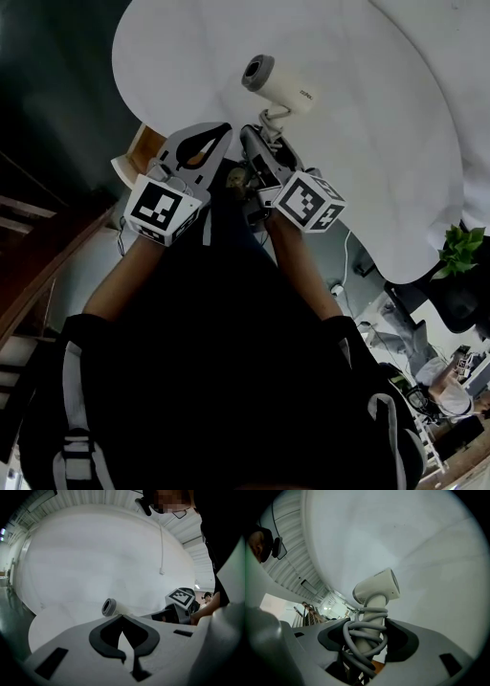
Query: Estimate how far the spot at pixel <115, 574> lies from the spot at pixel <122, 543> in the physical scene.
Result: about 44.2 cm
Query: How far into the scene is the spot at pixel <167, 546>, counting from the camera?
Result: about 83.0 cm
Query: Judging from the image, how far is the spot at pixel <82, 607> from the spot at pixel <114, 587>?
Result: about 43.8 cm
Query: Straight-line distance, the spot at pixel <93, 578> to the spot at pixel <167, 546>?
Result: about 141.7 cm
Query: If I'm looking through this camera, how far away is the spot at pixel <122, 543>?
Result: about 66.1 cm
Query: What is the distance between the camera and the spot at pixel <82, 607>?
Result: about 55.9 cm
